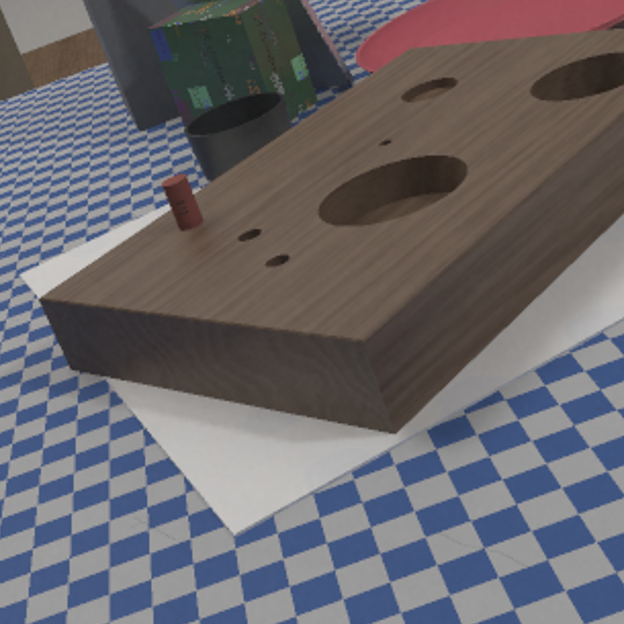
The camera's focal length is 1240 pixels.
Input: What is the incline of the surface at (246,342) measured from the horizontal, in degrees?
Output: 90
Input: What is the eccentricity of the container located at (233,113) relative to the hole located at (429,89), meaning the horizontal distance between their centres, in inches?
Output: 4
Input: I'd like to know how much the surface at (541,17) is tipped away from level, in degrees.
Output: 0
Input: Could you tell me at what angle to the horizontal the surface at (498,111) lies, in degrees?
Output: 0
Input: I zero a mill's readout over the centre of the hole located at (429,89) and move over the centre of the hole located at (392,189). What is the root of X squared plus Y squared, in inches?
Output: 4
